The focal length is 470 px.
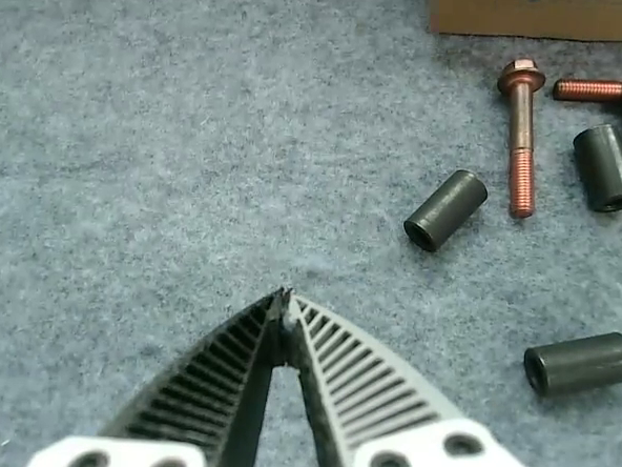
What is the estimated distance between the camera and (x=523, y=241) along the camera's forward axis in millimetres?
204

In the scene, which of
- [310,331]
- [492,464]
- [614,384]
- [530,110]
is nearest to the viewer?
[492,464]

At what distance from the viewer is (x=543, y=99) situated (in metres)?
0.229

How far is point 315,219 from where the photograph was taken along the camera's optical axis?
0.214 m

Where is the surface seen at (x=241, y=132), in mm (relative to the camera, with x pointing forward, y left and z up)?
(235, 35, 50)

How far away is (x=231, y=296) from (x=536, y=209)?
0.138m

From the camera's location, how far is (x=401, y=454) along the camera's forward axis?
7.5 cm

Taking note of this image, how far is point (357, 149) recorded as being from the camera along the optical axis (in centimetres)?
22.6

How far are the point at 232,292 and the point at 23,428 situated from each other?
3.83 inches

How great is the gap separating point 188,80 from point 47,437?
0.578ft

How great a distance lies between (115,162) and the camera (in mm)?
233

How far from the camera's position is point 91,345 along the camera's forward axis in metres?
0.200

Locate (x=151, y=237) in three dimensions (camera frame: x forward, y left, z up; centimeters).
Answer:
(21.7, 7.3, -0.2)

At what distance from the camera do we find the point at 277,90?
243mm

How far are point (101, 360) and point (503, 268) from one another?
17.2 cm

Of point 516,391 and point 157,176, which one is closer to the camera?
point 516,391

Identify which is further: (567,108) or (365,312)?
(567,108)

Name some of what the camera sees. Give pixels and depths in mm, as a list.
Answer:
- long bolt (520,138): 214 mm
